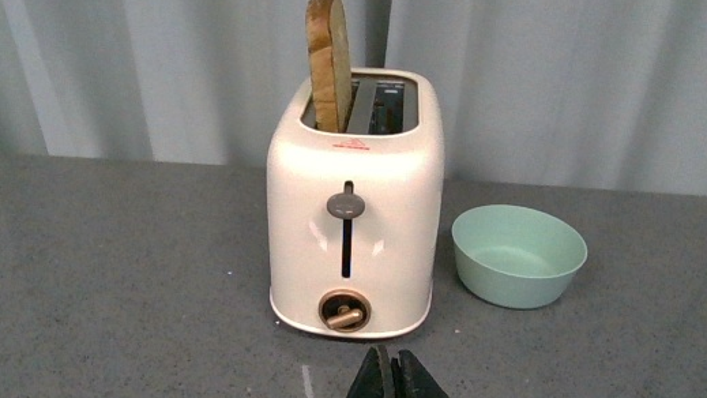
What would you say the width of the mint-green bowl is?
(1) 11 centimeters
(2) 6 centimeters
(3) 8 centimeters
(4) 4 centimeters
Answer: (1)
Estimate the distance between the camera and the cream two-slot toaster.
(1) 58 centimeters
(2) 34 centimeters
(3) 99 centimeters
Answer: (2)
